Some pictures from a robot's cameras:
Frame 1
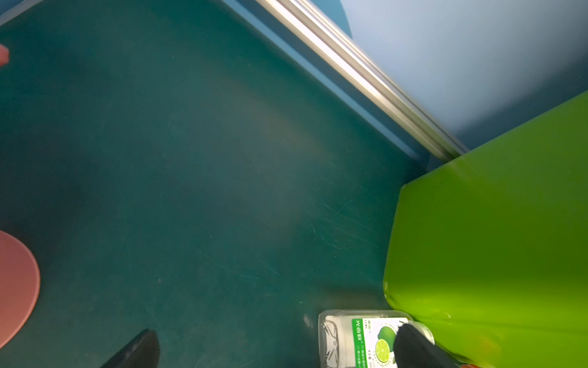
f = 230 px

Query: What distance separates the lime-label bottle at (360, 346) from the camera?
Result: 24.5 centimeters.
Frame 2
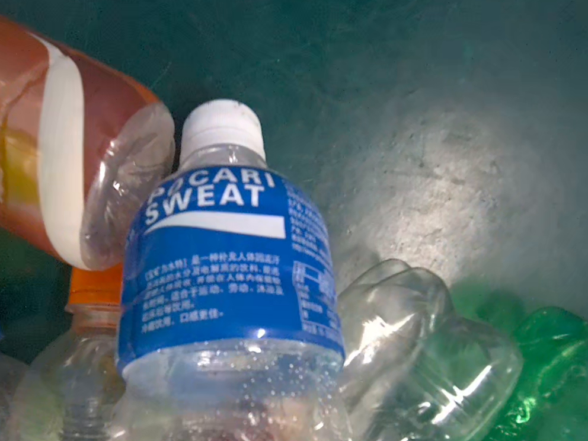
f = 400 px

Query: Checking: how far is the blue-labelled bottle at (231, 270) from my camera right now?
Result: 8.7 centimeters.
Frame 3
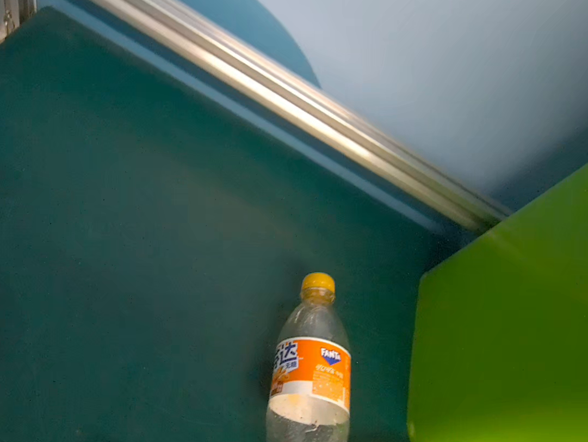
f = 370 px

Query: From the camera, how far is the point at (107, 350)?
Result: 24.8 centimeters.
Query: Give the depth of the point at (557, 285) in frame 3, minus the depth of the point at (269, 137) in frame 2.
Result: 16.0 centimeters.
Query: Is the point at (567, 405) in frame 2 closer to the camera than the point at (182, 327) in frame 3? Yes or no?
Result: Yes.
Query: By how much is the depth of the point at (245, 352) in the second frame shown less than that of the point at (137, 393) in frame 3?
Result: 16.4 centimeters.
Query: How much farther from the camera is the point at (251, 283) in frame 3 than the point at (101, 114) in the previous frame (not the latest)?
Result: 24.5 centimeters.
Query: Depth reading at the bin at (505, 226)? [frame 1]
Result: 26.1 centimeters.
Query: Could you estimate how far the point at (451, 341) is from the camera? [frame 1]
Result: 32.5 centimeters.
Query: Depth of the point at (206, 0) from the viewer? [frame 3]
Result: 39.4 centimeters.
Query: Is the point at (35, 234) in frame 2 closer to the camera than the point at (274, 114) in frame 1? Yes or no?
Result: Yes.
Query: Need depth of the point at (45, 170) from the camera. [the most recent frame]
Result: 29.4 centimeters.
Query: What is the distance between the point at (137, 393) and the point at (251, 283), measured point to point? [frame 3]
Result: 14.4 centimeters.
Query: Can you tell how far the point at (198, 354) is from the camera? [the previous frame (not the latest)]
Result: 7.9 centimeters.
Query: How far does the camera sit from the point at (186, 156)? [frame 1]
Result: 25.8 centimeters.
